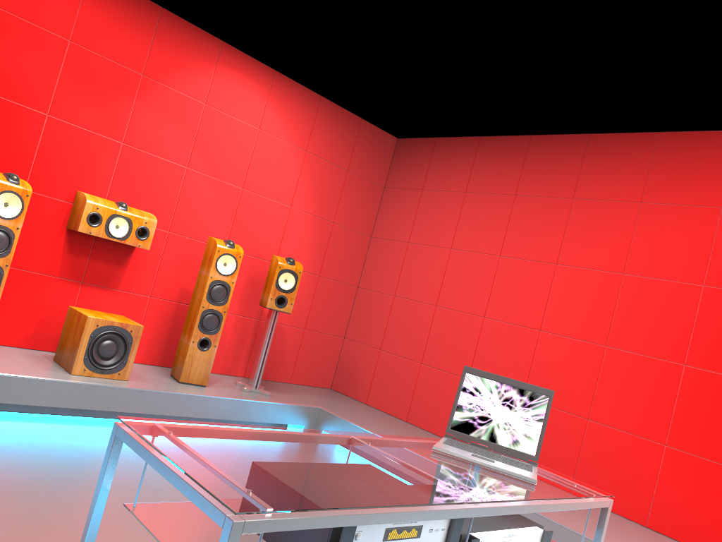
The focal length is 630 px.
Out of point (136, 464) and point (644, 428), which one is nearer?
point (136, 464)

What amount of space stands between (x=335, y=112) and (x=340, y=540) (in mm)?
4652

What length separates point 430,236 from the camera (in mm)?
5493

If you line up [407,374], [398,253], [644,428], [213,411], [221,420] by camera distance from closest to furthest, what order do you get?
[644,428] → [213,411] → [221,420] → [407,374] → [398,253]

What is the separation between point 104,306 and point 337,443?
313 centimetres

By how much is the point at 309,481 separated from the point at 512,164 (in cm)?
412

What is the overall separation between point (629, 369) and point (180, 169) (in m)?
3.43

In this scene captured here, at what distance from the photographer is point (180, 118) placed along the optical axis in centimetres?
459

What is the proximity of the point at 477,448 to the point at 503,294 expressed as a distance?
8.96 ft

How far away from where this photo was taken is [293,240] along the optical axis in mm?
5419

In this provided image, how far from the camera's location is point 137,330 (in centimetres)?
395

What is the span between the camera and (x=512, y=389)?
231 cm

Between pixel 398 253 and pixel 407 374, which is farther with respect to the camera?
pixel 398 253

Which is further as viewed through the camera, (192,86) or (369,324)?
(369,324)

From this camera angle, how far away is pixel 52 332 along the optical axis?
4.20 metres

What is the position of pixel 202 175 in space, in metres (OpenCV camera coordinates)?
(-1.21, -0.73, 4.76)

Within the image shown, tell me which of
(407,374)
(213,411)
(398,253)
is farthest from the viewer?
(398,253)

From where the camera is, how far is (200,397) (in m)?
4.12

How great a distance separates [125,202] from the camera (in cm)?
440

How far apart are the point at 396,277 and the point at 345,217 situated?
0.73m

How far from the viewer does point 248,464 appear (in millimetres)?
1388

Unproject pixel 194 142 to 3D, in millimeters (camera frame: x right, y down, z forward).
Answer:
(-1249, -959, 4683)

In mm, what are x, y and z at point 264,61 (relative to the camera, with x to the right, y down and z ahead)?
(-775, -1670, 4996)
